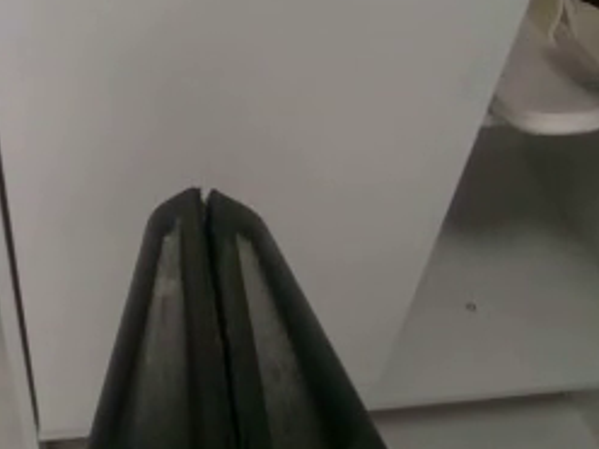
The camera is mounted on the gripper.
**Question:** Which is farther from the spot the photo was taken from, the surface at (6, 220) or the cream slippers located at (590, 61)?
**Answer:** the cream slippers located at (590, 61)

**Question:** how far is the surface at (474, 220) from the cream slippers located at (590, 61) in real life
Give it in centimetres. No need to be exact. Write numbers in words.
**Answer:** twenty-three centimetres

**Question:** Which one is less deep in the scene, the surface at (474, 220) or the surface at (49, 109)?
**Answer:** the surface at (49, 109)

**Question:** Please report the distance between the lens and the surface at (274, 54). Give it in centimetres. No need to be exact. Write numbers in words.
**Answer:** thirty-two centimetres

